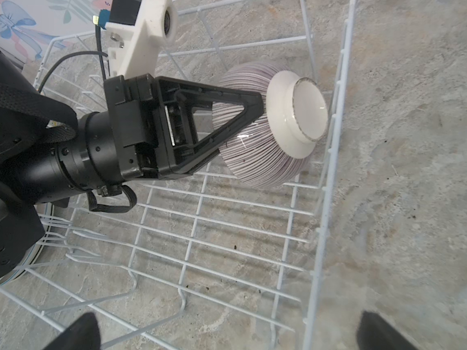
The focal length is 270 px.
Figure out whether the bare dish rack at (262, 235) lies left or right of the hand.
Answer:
right
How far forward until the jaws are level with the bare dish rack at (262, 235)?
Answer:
7.3 inches
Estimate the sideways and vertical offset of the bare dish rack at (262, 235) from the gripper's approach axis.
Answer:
right: 1.6 inches, down: 4.4 inches
